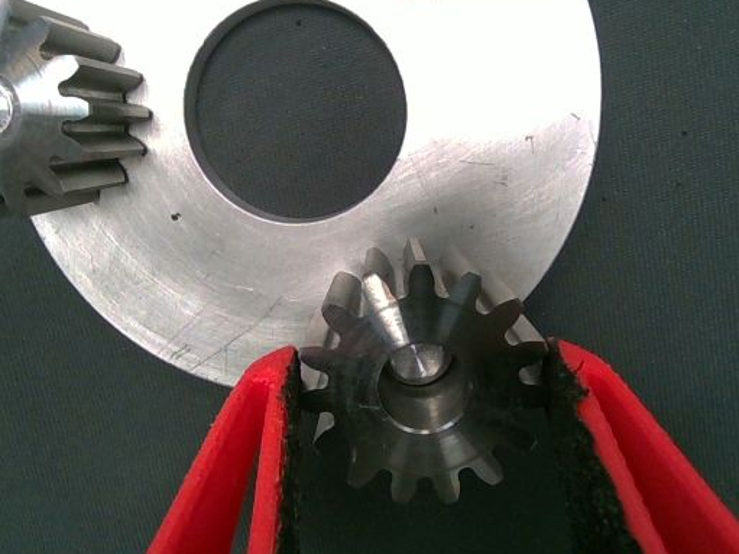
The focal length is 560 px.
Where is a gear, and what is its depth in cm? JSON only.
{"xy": [19, 116], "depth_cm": 9.9}
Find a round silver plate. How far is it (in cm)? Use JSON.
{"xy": [210, 282], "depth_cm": 12.9}
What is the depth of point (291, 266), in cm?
12.8
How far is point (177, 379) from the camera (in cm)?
14.2
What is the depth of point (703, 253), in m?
0.133
